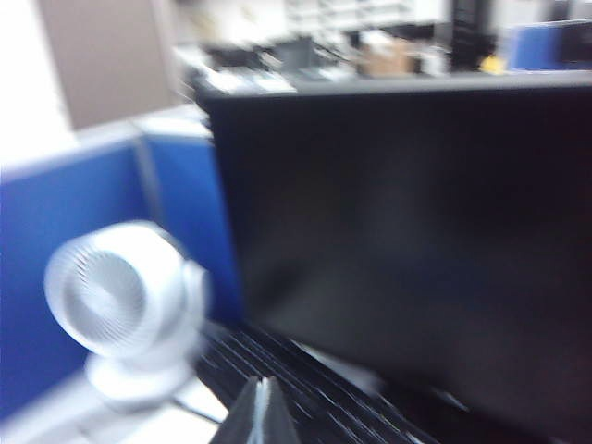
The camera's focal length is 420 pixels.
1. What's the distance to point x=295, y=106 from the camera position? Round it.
That's 44cm.
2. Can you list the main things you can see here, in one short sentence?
I can see a large dark monitor, a white fan, blue partition panels, a cable, the gripper's tip and a blurry cluttered background.
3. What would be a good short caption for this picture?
A blurry view of an office desk with a white fan beside a big dark screen.
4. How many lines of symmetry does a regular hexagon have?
A regular hexagon has six lines of symmetry.
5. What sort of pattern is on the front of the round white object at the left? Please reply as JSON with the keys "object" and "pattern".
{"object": "white fan", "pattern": "fine circular grille around a plain round centre"}
